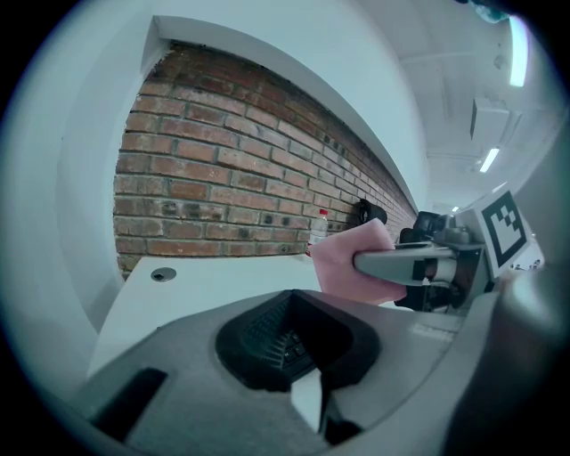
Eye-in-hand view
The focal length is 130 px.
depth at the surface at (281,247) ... 560 mm
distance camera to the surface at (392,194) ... 1175 mm
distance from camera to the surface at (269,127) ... 408 mm
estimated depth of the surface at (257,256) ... 505 mm
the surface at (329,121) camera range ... 532 mm
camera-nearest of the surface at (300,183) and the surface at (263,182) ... The surface at (263,182)
